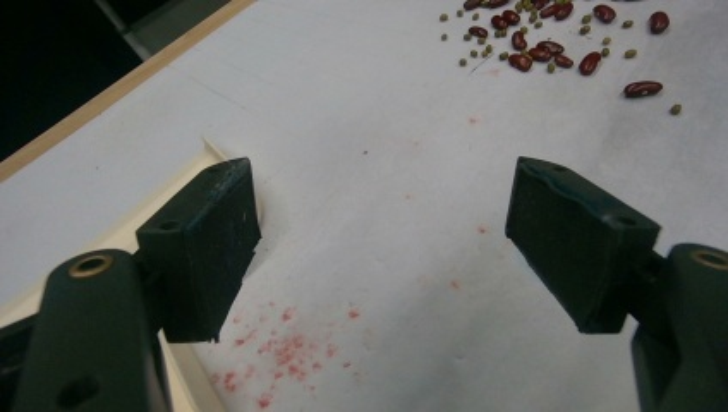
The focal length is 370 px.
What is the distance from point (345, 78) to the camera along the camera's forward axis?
10.66 inches

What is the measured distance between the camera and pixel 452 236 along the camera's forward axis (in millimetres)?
173

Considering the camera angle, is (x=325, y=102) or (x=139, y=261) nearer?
(x=139, y=261)

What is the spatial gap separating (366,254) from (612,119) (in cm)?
14.0

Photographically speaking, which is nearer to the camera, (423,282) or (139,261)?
(139,261)

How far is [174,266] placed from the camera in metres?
0.075

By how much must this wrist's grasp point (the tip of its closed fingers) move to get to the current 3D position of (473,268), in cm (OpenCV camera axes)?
(4.2, 3.2, 5.3)

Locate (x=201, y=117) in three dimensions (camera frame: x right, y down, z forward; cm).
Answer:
(-12.9, -7.1, 29.6)

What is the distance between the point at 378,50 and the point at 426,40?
3.6cm

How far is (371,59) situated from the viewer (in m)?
0.275

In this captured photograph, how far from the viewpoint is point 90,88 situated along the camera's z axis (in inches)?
57.76

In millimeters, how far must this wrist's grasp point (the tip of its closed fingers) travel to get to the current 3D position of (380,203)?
88

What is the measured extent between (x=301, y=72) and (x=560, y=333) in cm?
24.9

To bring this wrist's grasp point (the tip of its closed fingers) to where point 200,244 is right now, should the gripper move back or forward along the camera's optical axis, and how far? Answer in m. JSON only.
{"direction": "back", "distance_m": 0.030}

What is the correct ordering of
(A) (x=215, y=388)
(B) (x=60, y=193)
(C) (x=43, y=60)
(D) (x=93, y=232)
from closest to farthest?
(A) (x=215, y=388) → (D) (x=93, y=232) → (B) (x=60, y=193) → (C) (x=43, y=60)

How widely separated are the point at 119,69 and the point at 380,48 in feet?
5.294

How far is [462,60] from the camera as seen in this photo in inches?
9.59

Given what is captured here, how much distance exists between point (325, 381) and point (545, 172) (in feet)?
0.377

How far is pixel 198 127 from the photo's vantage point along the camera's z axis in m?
0.288

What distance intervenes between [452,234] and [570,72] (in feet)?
0.405

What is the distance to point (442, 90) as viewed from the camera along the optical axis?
0.766 feet

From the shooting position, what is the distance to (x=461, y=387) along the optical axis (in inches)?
5.35

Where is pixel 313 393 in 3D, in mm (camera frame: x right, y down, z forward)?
(-20, 75, 149)

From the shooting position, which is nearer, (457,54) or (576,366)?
(576,366)

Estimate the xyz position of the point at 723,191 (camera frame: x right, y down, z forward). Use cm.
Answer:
(14.5, -0.6, 15.0)

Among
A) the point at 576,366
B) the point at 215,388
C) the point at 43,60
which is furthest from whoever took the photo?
the point at 43,60

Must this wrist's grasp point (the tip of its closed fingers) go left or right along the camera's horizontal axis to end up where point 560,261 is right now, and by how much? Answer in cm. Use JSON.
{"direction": "right", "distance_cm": 4.3}
